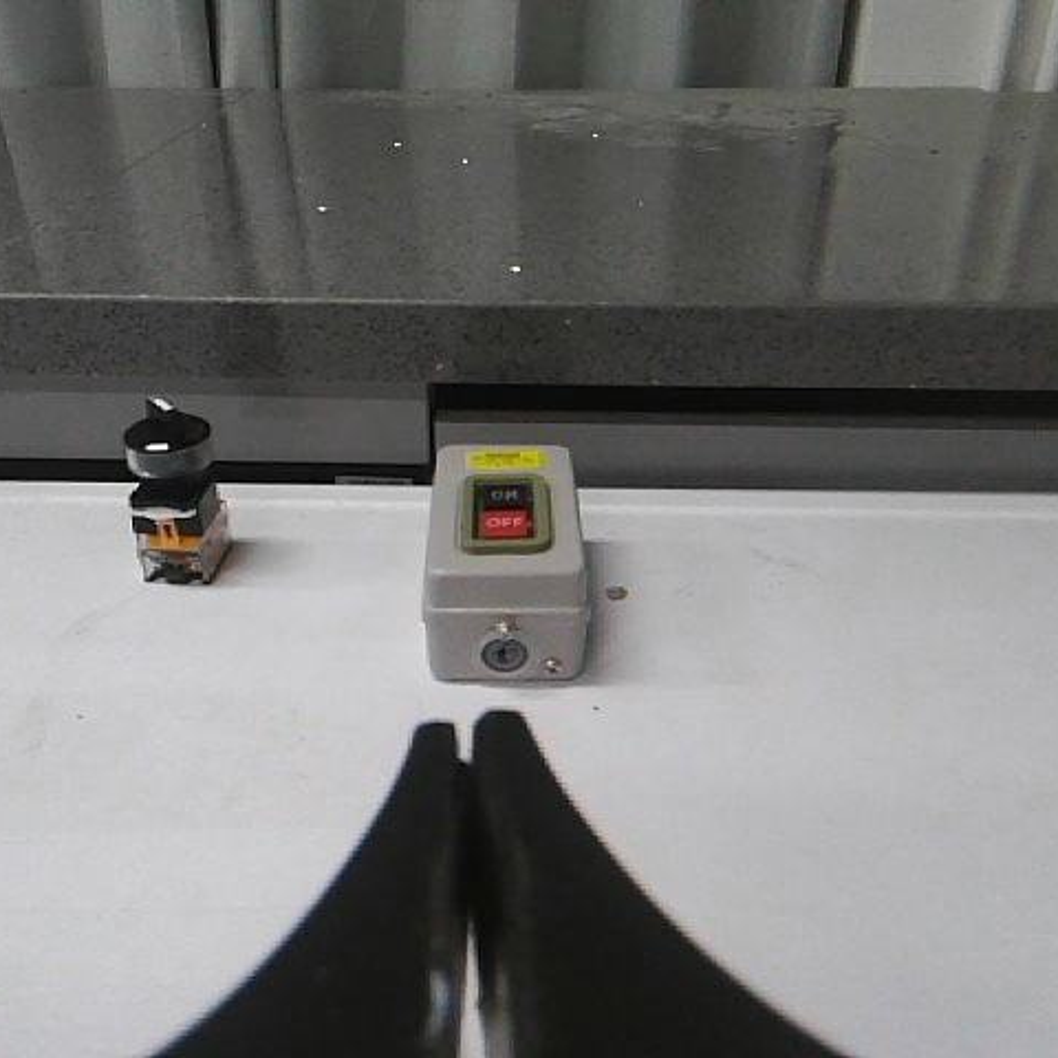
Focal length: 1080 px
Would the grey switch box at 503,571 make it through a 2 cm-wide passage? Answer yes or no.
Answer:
No.
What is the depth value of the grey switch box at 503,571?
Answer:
Maybe 0.370 m.
